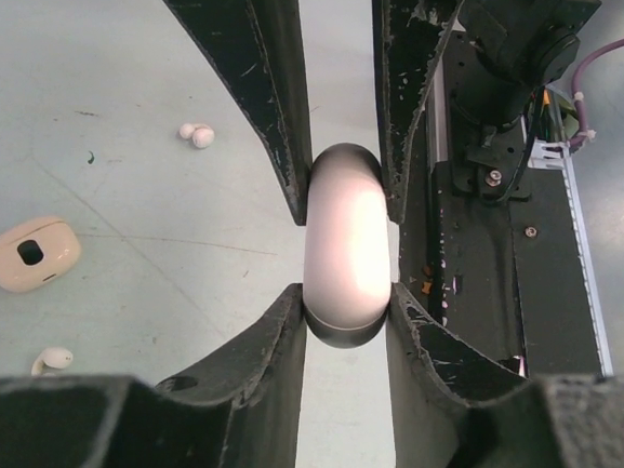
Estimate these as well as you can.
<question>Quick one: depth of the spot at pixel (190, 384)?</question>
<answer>~0.074 m</answer>
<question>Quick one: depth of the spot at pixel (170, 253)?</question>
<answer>~0.353 m</answer>
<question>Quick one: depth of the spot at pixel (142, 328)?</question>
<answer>~0.327 m</answer>
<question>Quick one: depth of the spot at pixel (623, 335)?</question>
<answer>~0.335 m</answer>
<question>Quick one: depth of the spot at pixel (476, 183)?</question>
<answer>~0.381 m</answer>
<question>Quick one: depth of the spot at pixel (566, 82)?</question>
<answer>~0.458 m</answer>
